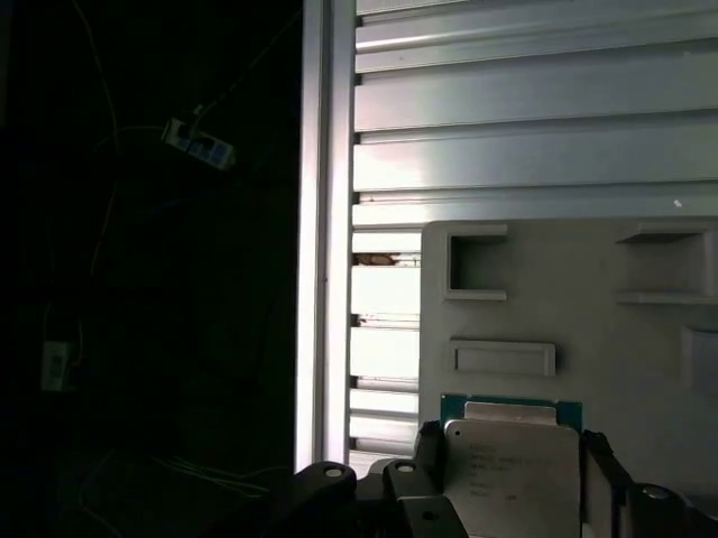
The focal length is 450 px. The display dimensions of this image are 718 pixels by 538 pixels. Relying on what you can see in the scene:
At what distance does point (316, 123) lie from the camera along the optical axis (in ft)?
0.968

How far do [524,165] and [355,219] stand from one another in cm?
10.8

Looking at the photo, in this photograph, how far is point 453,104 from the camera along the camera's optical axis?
0.276 metres

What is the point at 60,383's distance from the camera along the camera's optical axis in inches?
51.97

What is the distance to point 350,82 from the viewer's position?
0.958 feet

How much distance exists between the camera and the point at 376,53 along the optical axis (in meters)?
0.290

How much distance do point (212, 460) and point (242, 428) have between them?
13.0cm

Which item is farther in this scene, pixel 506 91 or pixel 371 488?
pixel 506 91

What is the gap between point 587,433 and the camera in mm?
148

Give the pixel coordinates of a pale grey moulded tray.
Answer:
[629, 335]

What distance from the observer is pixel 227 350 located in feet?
3.864

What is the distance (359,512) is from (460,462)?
51mm

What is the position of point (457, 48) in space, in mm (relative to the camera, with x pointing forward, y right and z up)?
(277, 63, 144)

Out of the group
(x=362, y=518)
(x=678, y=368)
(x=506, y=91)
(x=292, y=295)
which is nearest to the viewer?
(x=362, y=518)

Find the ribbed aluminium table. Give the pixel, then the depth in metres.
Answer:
[505,135], 0.267 metres

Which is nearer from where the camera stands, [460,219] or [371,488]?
[371,488]

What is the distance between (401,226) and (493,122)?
0.276 ft

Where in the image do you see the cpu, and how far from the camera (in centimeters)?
(509, 476), 14.3 centimeters

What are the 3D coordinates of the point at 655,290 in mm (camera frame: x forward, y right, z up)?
(239, 162, -7)

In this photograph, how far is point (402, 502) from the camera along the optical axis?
0.097m
